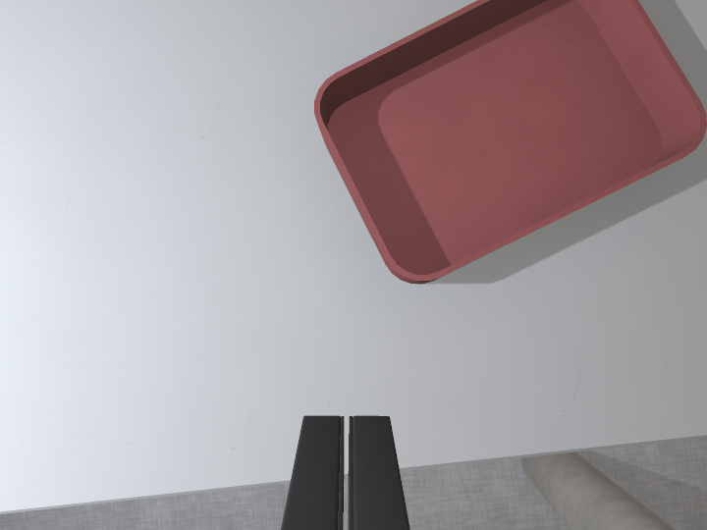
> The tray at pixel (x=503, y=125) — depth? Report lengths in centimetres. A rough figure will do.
22 centimetres
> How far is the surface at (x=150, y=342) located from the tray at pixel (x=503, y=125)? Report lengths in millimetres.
214 millimetres
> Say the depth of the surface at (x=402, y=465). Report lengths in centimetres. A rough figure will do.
22 centimetres
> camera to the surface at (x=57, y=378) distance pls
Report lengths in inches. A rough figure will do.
9 inches
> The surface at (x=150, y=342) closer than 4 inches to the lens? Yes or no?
no
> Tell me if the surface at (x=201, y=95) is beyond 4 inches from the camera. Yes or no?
yes
